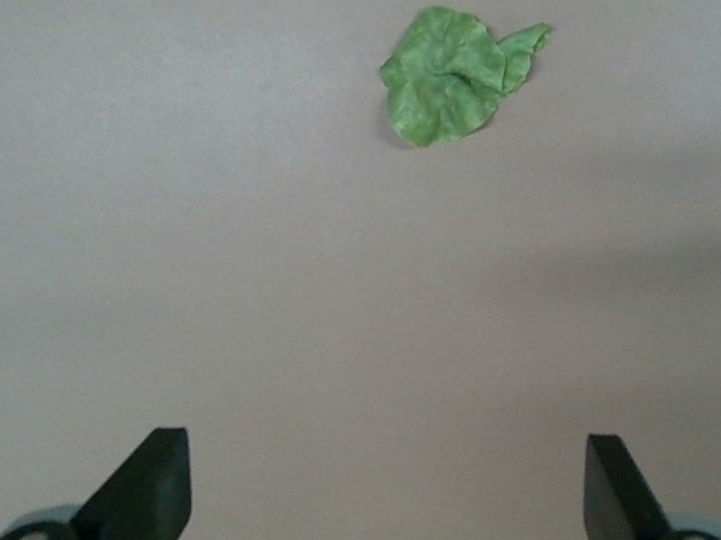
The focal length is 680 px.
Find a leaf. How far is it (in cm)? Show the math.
Position in the image: (447, 75)
Opposite edges: (405, 33), (500, 100)
Apparent span = sqrt((500 - 405)**2 + (100 - 33)**2) = 116 px
True span ~ 9.4 cm
Distance = focal length * true span / apparent span = 680 * 9.4 / 116 = 55.1 cm
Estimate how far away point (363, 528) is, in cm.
60.6
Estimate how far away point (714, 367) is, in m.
0.58
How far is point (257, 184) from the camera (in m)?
0.57
